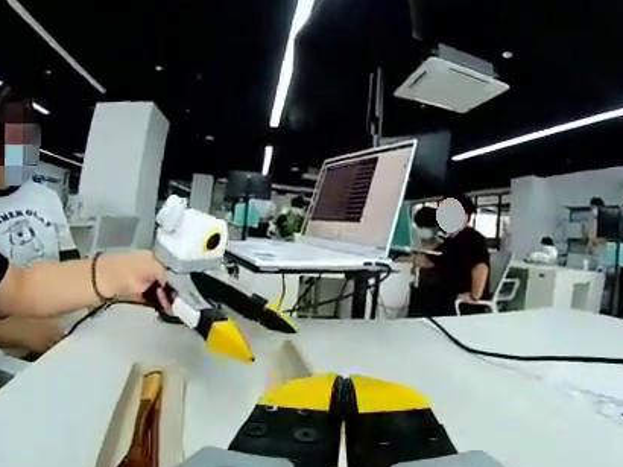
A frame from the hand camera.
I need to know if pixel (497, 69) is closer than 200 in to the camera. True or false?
true
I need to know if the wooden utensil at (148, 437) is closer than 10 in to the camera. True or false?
true
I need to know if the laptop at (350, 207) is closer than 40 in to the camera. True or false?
true
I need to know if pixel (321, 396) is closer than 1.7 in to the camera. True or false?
false
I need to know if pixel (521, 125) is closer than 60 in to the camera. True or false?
false
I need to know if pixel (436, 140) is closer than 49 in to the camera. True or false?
false
